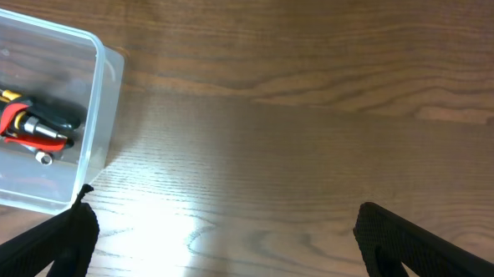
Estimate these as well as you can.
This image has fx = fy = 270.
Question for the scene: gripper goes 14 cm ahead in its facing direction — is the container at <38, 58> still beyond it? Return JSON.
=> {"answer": true}
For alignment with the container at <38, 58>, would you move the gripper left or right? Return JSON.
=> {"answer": "left"}
